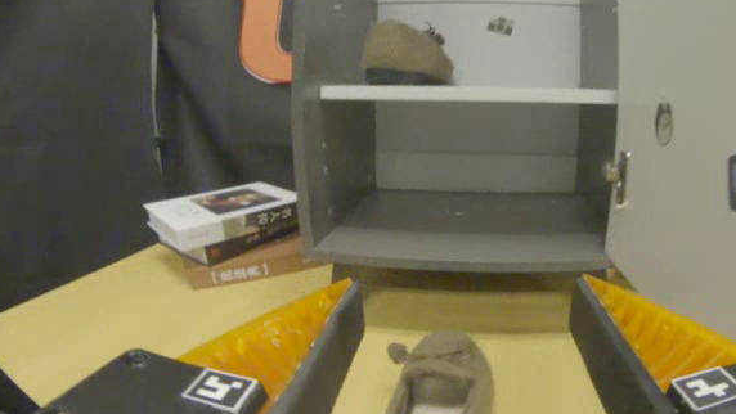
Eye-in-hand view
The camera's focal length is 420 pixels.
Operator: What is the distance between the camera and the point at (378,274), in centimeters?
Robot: 60.0 cm
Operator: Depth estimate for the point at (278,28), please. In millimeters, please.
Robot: 837 mm
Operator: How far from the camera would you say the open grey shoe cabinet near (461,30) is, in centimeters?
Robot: 58.4 cm
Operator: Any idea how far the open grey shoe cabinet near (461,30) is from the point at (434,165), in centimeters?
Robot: 25.6 cm
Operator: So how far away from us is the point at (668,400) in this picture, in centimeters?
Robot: 6.8 cm
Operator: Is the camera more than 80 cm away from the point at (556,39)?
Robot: no
